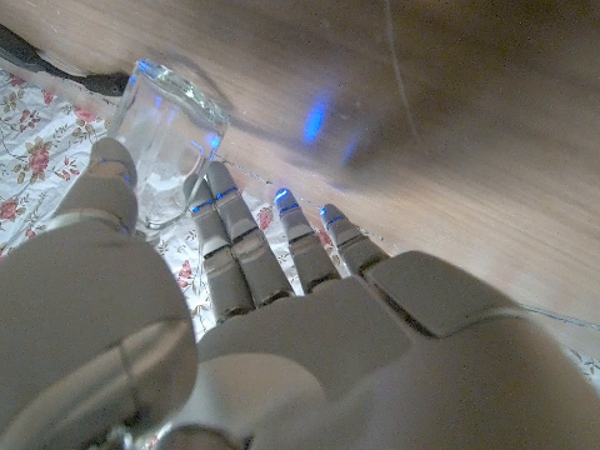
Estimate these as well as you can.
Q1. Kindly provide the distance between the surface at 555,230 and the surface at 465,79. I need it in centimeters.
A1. 8.4

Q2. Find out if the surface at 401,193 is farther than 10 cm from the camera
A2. Yep.

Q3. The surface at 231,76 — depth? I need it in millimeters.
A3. 119

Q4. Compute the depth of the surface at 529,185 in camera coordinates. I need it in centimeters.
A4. 9.8

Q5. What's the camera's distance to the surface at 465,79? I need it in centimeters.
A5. 6.9

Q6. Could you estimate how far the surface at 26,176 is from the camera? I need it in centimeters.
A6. 58.8

